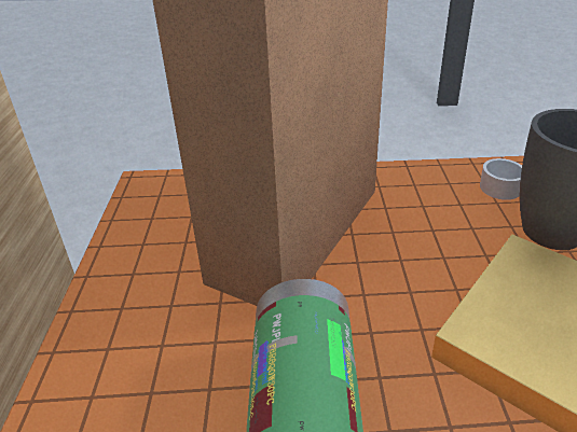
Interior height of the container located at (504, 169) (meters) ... 0.022
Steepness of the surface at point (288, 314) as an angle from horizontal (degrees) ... 15
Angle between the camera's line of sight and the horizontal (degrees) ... 38
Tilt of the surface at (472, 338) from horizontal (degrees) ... 0
